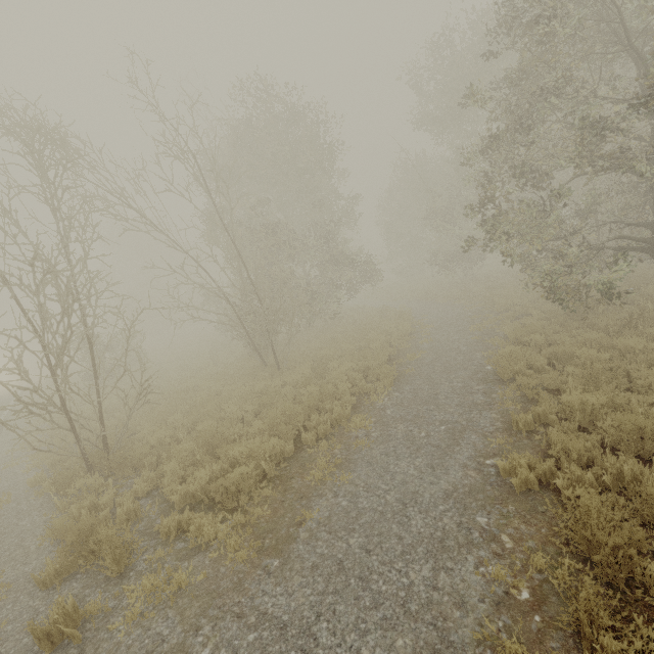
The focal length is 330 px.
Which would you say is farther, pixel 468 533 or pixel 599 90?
pixel 599 90

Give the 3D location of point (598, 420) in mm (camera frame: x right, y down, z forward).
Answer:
(4758, 1640, 5734)

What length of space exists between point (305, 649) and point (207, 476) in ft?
12.4

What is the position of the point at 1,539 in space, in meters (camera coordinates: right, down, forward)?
(-6.43, 4.19, 6.46)

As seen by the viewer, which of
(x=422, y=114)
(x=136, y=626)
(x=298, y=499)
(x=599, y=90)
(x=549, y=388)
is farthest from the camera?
(x=422, y=114)

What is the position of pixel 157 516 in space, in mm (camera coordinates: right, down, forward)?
(-3172, 3555, 6133)

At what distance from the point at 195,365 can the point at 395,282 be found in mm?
25050

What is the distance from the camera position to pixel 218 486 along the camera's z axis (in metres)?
6.10

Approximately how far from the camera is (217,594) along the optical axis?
4285 mm

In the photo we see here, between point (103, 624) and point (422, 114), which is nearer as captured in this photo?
point (103, 624)

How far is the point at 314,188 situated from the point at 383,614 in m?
21.8

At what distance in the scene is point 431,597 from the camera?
3768mm

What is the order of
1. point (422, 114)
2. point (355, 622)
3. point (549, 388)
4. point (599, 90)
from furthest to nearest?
1. point (422, 114)
2. point (599, 90)
3. point (549, 388)
4. point (355, 622)

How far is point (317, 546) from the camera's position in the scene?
4.82 m

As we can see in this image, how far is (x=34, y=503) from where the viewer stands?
7.55 meters

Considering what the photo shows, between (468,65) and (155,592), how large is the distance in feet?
79.9

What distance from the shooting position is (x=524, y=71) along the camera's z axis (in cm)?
977

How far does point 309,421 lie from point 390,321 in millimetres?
10571

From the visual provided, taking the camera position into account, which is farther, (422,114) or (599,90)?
(422,114)

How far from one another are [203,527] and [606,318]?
11911 millimetres

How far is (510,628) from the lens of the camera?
3.30m

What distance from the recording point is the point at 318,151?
712 inches

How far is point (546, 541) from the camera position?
4.11 meters
